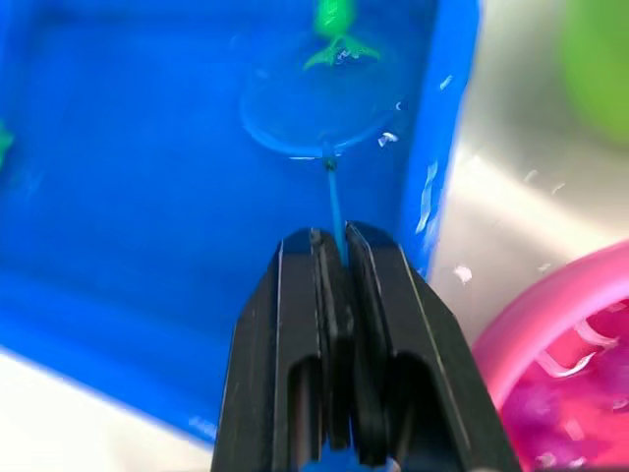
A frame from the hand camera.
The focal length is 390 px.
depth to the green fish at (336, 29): 16.4 centimetres
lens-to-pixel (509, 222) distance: 15.9 centimetres
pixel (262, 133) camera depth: 17.1 centimetres
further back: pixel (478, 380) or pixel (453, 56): pixel (453, 56)
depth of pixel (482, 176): 16.2 centimetres
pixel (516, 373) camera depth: 10.0 centimetres
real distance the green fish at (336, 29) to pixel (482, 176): 8.8 centimetres
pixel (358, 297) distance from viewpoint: 6.8 centimetres
